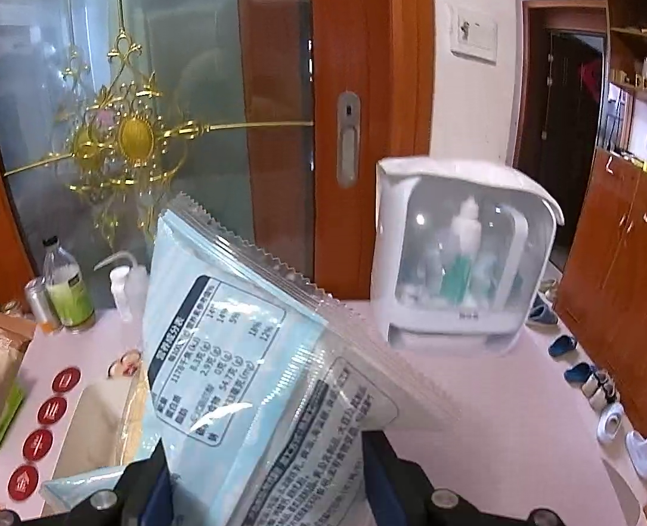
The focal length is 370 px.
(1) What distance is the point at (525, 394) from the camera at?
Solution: around 50.4 centimeters
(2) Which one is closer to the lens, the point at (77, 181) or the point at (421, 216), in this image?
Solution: the point at (421, 216)
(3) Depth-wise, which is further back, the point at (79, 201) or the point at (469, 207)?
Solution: the point at (79, 201)
